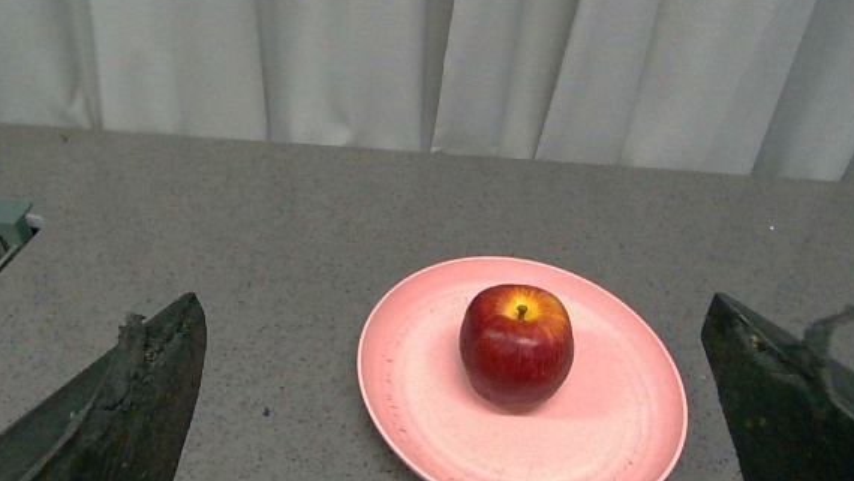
Is the end effector's horizontal position to the left of the salmon-pink plate @ (576, 460)?
A. Yes B. No
Answer: A
As seen in the frame, on which horizontal side of the fingertips is the apple?
A. left B. right
Answer: B
In this image, which way should the gripper move vertically to get farther from the salmon-pink plate @ (576, 460)? Choose up or down.
A. down B. up
Answer: B
in the photo, does the apple have to go down or up to get to the salmon-pink plate @ (576, 460)?
A. up B. down
Answer: B
